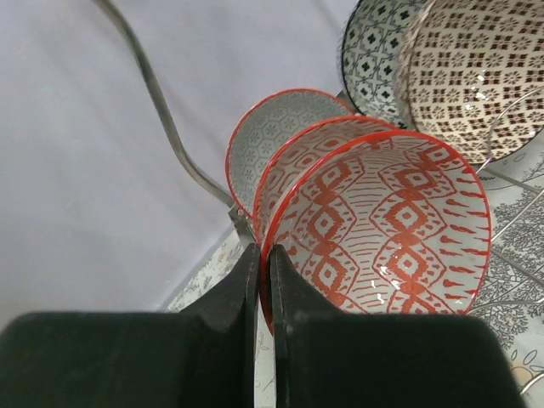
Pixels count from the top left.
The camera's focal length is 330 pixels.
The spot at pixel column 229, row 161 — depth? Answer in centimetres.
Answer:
25.6 centimetres.
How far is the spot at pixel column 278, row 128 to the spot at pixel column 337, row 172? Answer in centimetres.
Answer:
11.8 centimetres.
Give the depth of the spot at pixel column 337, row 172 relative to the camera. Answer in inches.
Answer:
6.4 inches.
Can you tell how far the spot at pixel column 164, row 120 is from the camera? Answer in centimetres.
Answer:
27.2 centimetres.
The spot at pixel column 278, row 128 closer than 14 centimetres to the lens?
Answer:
No.
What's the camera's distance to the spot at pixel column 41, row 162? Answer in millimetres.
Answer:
356 millimetres.
